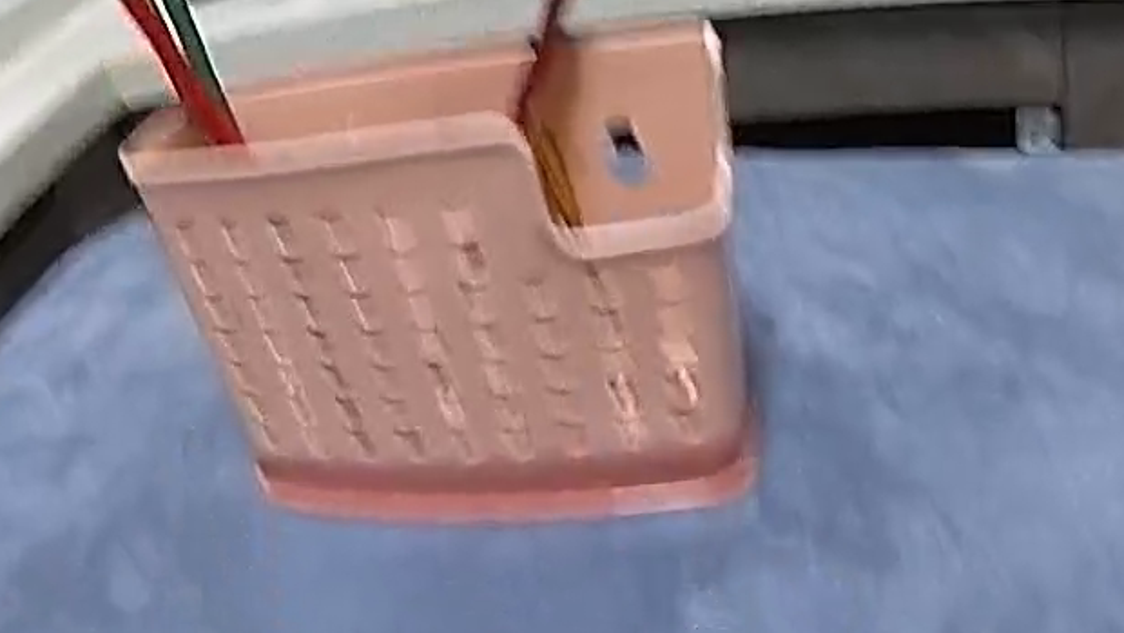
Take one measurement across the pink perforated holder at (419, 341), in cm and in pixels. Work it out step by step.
Physical size ≈ 16.0 cm
Edge pixels: (417, 57), (463, 519)
Apparent size = √((463 - 417)² + (519 - 57)²) = 464 px
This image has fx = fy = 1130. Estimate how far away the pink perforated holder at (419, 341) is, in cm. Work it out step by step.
Distance = focal length · physical size / apparent size = 1130 · 16.0 / 464 = 39.0 cm
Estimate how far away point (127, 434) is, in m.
0.48
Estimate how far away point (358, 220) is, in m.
0.33
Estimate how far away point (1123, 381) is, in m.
0.38
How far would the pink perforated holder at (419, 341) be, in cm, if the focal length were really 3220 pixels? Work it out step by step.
Distance = focal length · physical size / apparent size = 3220 · 16.0 / 464 = 111.0 cm
